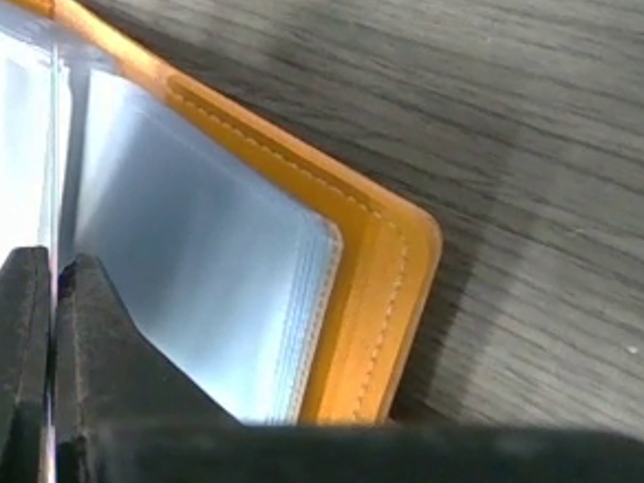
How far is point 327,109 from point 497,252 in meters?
0.036

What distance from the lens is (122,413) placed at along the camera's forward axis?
83mm

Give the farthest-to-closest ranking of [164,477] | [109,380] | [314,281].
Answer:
[314,281]
[109,380]
[164,477]

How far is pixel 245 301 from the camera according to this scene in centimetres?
17.3

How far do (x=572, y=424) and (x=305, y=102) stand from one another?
65 mm

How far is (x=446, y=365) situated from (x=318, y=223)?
3.2 cm

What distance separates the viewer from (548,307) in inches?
6.19

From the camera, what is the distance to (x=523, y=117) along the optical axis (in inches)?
5.87

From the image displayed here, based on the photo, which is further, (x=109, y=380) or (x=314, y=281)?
(x=314, y=281)

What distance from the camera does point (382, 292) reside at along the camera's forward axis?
0.538 feet

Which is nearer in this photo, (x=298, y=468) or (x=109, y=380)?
(x=298, y=468)

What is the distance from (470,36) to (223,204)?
0.051 meters

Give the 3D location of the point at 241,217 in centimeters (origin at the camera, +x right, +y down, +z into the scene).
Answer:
(-1.4, -0.4, 16.9)

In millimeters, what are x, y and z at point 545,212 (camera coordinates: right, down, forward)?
(31, -5, 152)

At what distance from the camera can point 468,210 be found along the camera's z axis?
0.159 metres

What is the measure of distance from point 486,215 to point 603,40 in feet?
0.104

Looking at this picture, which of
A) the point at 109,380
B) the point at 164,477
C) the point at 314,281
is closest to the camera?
the point at 164,477

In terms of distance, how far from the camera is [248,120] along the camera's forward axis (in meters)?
0.170

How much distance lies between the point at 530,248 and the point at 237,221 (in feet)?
0.156

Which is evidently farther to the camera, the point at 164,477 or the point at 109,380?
the point at 109,380

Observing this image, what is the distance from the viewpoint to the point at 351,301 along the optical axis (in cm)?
16.6

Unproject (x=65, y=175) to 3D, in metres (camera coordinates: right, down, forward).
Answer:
(-0.051, -0.013, 0.188)

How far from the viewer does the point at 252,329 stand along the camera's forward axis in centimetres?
17.4
